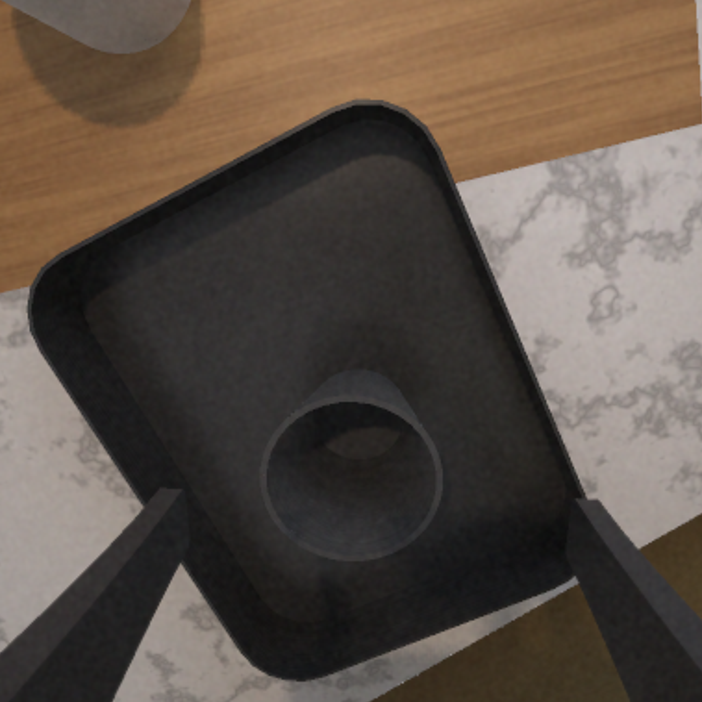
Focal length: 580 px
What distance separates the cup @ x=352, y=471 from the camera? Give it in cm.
33.6 cm

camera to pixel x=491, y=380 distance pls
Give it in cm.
33.6 cm

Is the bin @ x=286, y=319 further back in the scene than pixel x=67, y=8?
Yep

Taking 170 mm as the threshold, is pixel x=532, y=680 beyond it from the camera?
Yep

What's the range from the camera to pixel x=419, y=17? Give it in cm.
29.6 cm

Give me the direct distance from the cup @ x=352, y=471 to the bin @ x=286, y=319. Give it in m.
0.096 m

